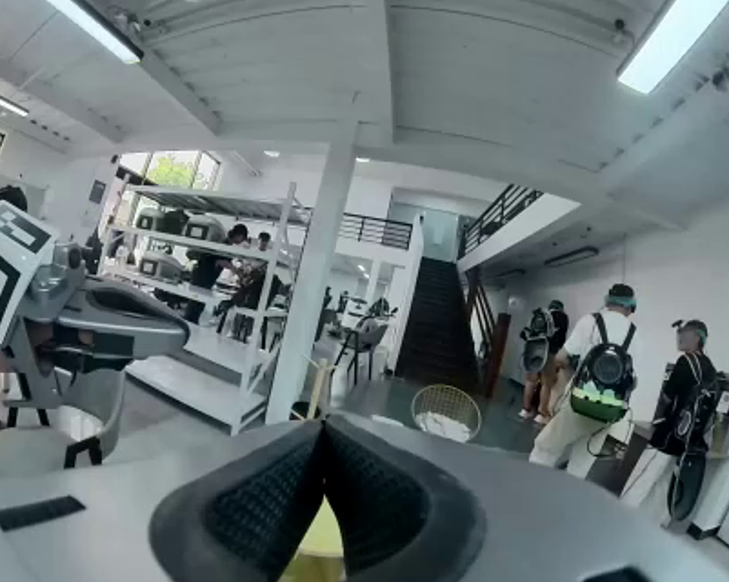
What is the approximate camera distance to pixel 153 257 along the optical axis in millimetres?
1981

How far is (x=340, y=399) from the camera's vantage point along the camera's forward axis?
8.606 ft

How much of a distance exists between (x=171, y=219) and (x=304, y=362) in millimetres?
1776

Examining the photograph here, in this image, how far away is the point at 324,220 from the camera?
7.394 feet

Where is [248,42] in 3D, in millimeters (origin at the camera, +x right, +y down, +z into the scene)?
(-756, -1712, 1379)

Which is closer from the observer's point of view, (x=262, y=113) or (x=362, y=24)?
(x=362, y=24)

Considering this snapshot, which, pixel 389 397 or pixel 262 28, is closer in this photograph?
pixel 262 28

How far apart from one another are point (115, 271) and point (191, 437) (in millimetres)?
1723

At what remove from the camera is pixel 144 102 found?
1.996 metres

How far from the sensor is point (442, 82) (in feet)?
5.251

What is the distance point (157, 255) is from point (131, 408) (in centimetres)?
129.5

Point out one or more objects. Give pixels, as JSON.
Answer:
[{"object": "yellow table", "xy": [295, 562]}]

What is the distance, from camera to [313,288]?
87.84 inches

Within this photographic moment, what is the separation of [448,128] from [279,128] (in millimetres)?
1580

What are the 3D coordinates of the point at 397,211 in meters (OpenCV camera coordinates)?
(0.926, -2.182, 7.452)

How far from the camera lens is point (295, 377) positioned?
2.204 m

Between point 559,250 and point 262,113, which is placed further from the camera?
point 559,250

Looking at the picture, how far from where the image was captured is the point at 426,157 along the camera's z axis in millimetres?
2233
